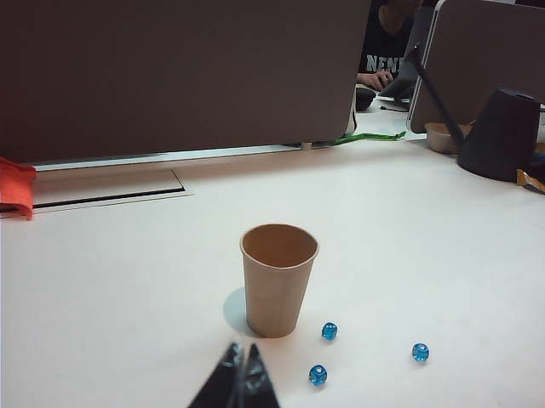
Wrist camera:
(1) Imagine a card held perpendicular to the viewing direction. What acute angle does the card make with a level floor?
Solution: About 63 deg
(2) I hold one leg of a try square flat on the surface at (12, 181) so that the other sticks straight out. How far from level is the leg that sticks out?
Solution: About 71 deg
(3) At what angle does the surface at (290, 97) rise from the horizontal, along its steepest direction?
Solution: About 87 deg
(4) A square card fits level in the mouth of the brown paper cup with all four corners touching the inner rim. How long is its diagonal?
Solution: About 6.9 centimeters
